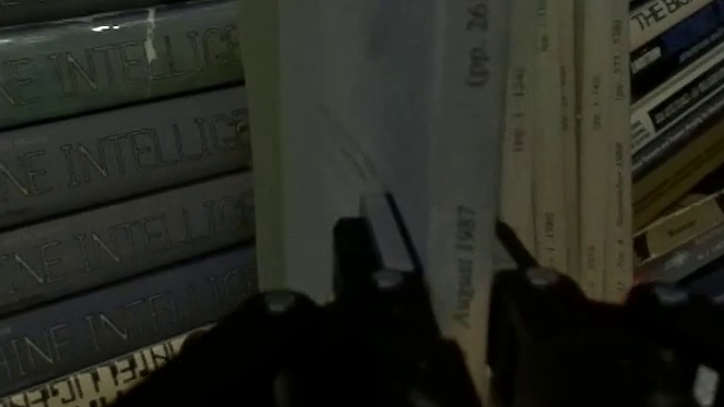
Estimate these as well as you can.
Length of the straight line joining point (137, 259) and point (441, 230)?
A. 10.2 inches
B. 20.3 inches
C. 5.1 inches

A

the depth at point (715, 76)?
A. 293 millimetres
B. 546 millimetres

B

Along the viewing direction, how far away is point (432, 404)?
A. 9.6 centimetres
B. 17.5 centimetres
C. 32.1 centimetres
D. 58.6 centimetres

A

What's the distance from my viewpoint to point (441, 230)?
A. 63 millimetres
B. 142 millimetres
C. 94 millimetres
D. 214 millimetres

B

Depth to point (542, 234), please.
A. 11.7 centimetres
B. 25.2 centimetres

B

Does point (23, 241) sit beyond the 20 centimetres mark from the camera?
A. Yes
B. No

A

